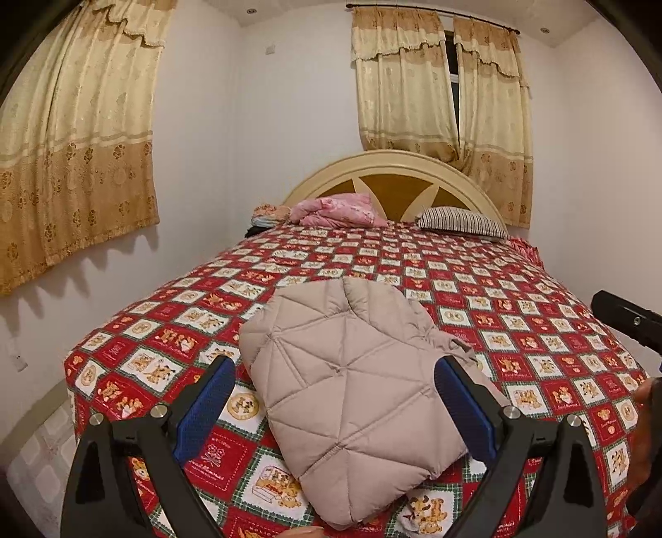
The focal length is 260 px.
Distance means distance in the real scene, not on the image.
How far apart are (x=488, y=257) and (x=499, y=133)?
1150 mm

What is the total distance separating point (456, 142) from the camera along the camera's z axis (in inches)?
58.60

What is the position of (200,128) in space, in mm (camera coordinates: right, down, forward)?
(-991, -1171, 1451)

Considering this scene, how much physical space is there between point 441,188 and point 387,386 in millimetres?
1793

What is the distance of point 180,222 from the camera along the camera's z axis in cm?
154.2

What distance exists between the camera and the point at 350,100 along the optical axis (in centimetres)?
159.0

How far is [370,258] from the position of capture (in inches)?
38.55

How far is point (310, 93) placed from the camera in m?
1.614

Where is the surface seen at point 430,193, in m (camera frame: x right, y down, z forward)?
(0.714, -0.669, 1.683)

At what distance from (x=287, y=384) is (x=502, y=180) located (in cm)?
203.3

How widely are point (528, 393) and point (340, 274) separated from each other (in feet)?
2.005

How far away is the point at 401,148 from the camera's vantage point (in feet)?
5.453

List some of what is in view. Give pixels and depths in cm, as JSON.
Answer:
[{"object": "striped pillow", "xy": [461, 222], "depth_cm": 142.0}, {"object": "bed", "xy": [517, 290], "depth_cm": 72.0}, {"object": "headboard", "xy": [397, 174], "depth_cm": 168.9}, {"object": "quilted beige jacket", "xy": [352, 385], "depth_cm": 23.4}]

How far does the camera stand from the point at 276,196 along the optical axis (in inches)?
78.64

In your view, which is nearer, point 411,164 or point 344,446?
point 344,446

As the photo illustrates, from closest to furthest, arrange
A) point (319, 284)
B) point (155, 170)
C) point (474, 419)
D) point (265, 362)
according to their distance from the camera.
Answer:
point (474, 419) < point (265, 362) < point (319, 284) < point (155, 170)

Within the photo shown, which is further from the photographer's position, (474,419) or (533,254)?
(533,254)

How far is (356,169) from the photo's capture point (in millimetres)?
1744
